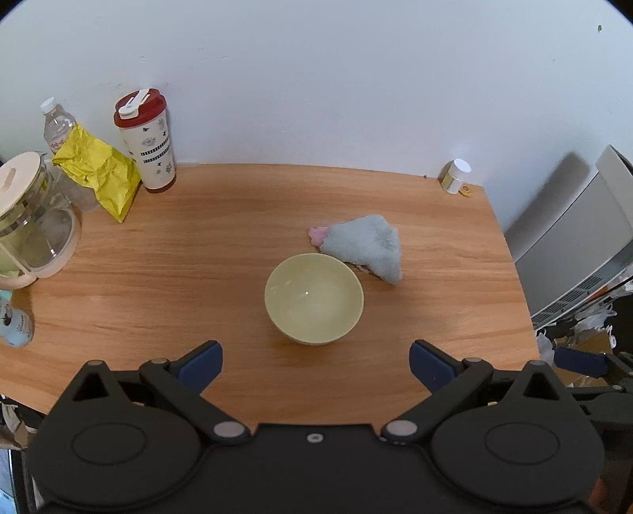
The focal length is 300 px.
What distance separates the light blue fluffy cloth located at (366, 247) from the yellow bag located at (99, 174)?
The vector from the light blue fluffy cloth located at (366, 247) to the yellow bag located at (99, 174) has a length of 46.9 centimeters.
The light blue fluffy cloth located at (366, 247) — depth?
The depth of the light blue fluffy cloth located at (366, 247) is 44.5 centimeters.
How far does the red-lidded tumbler located at (147, 144) lie from the point of view of this shot?
The camera's distance to the red-lidded tumbler located at (147, 144) comes out to 39.3 centimeters.
Relative to the camera, is the spot at (569, 295) farther off than the pale yellow bowl located at (313, 303)? Reply YES or NO.
YES
Can you tell how far the spot at (247, 174) is from the camera?
The camera sees the spot at (247, 174) at a depth of 53.9 centimeters.
What's the distance to the wooden table located at (198, 257) from the camera position?
From the viewpoint of this photo, the wooden table located at (198, 257) is 44.2 centimeters away.
